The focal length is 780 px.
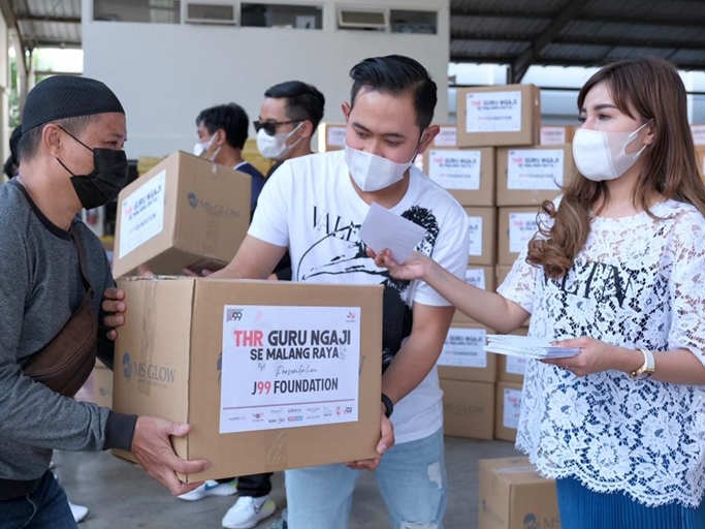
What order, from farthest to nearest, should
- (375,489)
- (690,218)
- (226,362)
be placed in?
1. (375,489)
2. (690,218)
3. (226,362)

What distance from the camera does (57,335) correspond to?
1.31m

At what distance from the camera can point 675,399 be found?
4.91 feet

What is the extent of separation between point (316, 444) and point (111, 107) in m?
0.69

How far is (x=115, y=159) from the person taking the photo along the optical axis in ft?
4.45

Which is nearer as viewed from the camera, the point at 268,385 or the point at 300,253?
the point at 268,385

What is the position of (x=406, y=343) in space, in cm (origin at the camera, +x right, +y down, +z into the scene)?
(11, 17, 167)

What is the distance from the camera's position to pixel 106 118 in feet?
4.37

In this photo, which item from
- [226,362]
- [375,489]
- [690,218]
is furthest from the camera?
[375,489]

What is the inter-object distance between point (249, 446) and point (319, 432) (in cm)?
14

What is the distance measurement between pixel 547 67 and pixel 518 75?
3.50 feet

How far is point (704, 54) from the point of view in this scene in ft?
56.4

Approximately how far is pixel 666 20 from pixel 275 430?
15927 mm

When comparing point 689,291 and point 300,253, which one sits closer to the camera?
point 689,291

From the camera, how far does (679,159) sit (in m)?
1.52

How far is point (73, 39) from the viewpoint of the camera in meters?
18.0

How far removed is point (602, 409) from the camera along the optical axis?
152cm

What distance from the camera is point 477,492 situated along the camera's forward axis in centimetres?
359

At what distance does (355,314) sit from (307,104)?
1930 mm

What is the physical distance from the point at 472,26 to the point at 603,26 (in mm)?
2546

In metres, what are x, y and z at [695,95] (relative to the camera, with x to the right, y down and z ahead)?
(7.73, -3.82, 18.20)

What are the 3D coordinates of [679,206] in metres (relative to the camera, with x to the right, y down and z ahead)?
(0.61, -0.11, 1.49)
